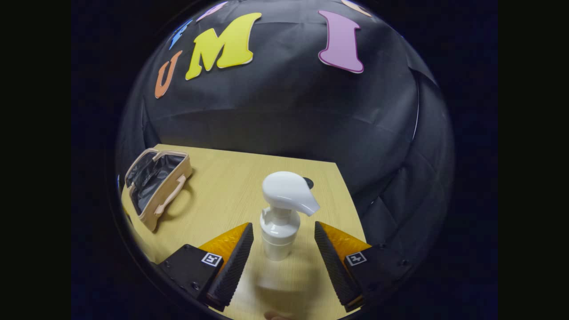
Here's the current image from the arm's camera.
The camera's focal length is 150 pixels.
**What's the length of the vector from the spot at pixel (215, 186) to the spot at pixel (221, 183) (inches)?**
0.8

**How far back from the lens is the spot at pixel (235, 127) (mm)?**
563

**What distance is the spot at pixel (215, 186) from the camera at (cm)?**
39.0

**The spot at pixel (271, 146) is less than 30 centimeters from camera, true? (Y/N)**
N

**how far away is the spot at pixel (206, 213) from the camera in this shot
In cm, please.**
30.6

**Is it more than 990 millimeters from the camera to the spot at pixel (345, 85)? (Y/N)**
N

